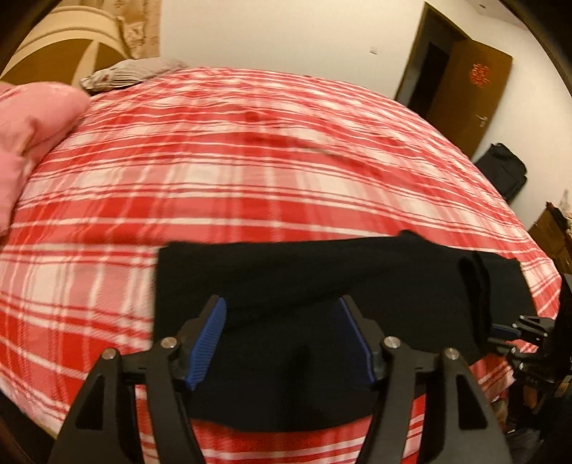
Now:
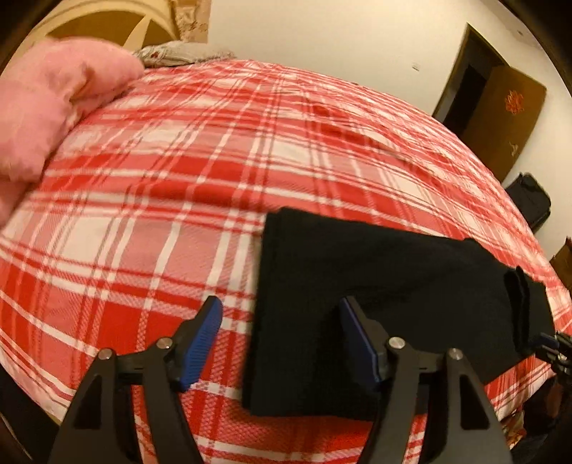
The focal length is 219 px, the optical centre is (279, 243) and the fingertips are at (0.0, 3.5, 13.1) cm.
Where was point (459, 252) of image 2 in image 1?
[387, 251]
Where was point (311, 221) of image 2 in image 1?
[187, 251]
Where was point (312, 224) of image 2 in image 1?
[188, 254]
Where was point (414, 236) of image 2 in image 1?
[317, 247]
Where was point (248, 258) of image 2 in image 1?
[150, 288]
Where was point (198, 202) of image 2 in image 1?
[117, 243]
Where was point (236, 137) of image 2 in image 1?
[155, 168]
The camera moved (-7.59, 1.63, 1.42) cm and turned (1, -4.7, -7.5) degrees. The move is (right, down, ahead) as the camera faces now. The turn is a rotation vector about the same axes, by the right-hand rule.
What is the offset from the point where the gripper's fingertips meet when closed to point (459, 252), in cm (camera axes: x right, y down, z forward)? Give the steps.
Match in image 1: (387, 251)
Lens distortion: too large to triangulate
Depth: about 17.1 cm
Right of the camera: about 18.8 cm
Down from the camera: about 0.9 cm
From the fingertips = (right, down, depth) - fingertips = (18.8, 0.9, 17.1) - (0.0, 3.5, 13.1) = (18.8, -2.6, 4.0) cm
Between the fingers? no
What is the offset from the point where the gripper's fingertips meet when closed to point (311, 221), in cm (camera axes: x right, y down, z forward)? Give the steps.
Match in image 1: (187, 251)
Lens distortion: small
With the camera's turn undone = (187, 251) rotated by (-1, 4.7, 7.5) degrees = (207, 244)
Shift in x = 207 - 311 = -104 px
Pixels from centre = 207 - 279 = -72 px
Depth = (focal length * move right - pixels from centre * move ahead) / shift = (219 * (-7.59) - (-72) * 1.42) / (-104) = (-1662.21 - (-102.24)) / (-104) = -1559.97 / (-104) = 15.0 cm
Right of the camera = (x - centre x) * depth / focal length = (311 - 279) * 15.0 / 219 = 2.2 cm
Down from the camera = (y - centre y) * depth / focal length = (221 - 243) * 15.0 / 219 = -1.5 cm
From the fingertips = (right, down, depth) - fingertips = (2.2, -1.5, 15.0) - (0.0, 3.5, 13.1) = (2.2, -5.0, 1.9) cm
Between the fingers? no
